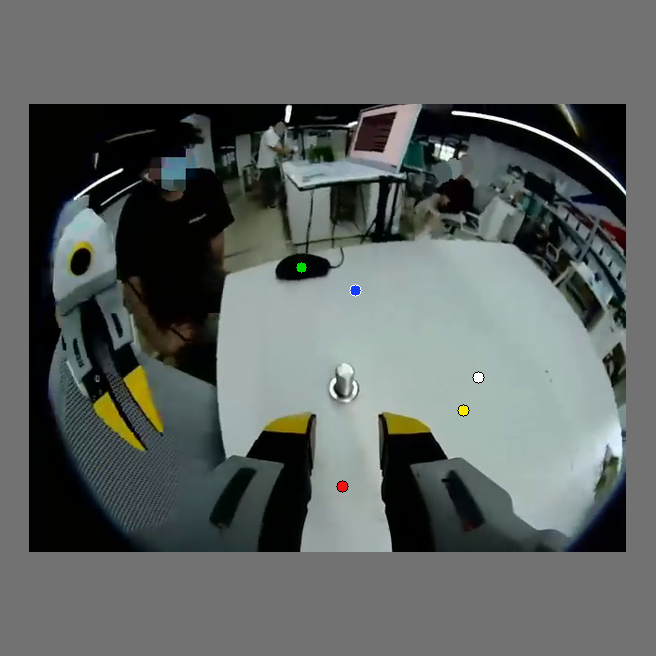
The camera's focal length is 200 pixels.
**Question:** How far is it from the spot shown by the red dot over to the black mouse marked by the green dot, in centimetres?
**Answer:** roughly 38.1 centimeters

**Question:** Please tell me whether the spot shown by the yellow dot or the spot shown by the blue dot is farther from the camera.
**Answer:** the spot shown by the blue dot

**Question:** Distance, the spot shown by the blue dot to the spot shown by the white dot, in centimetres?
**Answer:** roughly 27.8 centimeters

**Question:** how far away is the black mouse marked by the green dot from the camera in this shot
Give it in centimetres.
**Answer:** roughly 38.5 centimeters

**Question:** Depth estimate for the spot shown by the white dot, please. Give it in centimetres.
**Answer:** roughly 25.6 centimeters

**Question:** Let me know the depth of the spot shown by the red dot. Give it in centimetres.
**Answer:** roughly 17.5 centimeters

